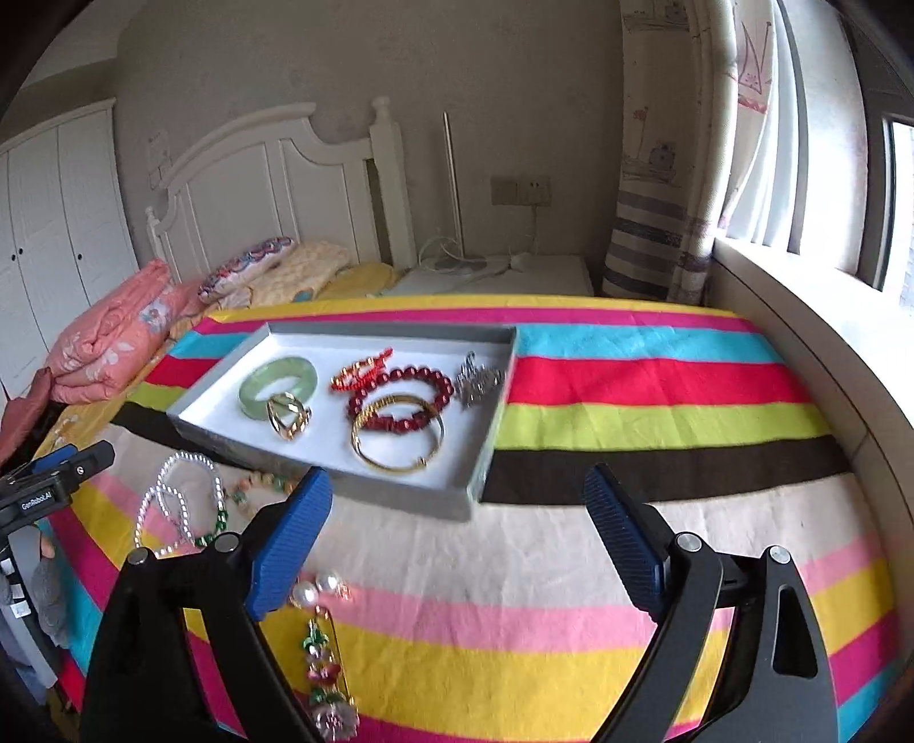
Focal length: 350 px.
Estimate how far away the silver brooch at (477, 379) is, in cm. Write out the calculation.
Physical size: about 3.3 cm
Opposite edges: (462, 403), (486, 367)
Apparent size = sqrt((486 - 462)^2 + (403 - 367)^2) = 43 px
Distance from the camera = focal length * physical size / apparent size = 350 * 3.3 / 43 = 26.9 cm
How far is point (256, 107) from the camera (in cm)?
85.2
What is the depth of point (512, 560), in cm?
16.1
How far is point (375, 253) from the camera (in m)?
1.106
